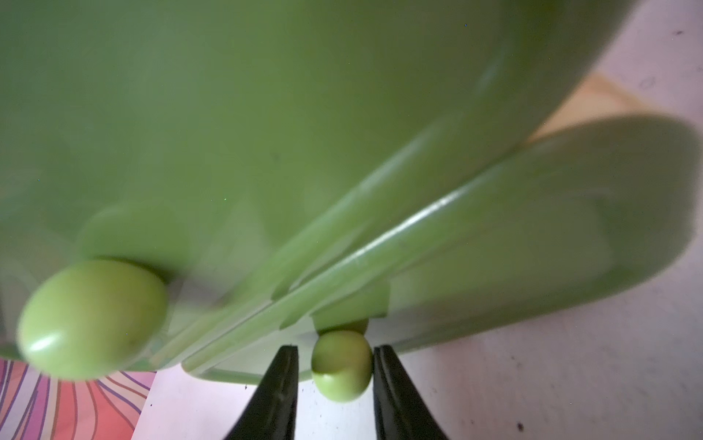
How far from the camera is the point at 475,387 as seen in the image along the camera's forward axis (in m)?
0.096

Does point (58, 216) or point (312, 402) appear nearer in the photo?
point (58, 216)

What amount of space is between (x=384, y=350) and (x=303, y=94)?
0.082m

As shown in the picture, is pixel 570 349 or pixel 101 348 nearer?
pixel 101 348

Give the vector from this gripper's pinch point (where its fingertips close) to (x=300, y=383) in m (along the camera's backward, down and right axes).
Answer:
(-0.076, 0.056, -0.028)

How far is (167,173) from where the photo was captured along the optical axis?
42 millimetres

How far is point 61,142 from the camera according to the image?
3.9 cm

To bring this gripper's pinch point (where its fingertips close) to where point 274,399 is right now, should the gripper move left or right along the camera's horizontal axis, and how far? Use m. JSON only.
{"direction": "left", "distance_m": 0.018}

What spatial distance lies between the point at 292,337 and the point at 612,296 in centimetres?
11.0

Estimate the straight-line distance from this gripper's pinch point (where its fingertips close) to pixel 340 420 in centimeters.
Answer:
6.7

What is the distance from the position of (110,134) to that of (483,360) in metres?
0.128

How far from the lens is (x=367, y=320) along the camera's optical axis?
3.50 inches

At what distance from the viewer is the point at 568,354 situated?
8.1 cm

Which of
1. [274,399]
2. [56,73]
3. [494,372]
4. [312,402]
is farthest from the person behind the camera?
[312,402]

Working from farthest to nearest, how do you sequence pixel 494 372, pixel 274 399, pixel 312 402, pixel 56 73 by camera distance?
pixel 312 402
pixel 494 372
pixel 274 399
pixel 56 73

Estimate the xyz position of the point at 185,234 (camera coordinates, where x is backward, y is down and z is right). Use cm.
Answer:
(-5.2, 0.3, -3.3)

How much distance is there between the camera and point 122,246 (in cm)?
5.5

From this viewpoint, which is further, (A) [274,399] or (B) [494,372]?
(B) [494,372]

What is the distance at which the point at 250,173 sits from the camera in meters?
0.042

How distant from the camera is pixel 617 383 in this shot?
0.071 metres

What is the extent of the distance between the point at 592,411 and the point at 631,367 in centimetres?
1.6

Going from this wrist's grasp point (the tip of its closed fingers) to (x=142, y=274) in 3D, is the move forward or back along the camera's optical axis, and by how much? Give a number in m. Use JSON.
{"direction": "back", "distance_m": 0.037}

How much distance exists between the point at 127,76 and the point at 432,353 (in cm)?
13.1

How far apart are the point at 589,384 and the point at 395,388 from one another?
0.061 metres

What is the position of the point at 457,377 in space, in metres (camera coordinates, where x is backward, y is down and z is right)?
(-0.102, 0.061, 0.049)

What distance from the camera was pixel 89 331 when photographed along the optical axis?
49mm

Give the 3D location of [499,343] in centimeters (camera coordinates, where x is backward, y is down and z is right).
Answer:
(-9.6, 4.5, 6.3)
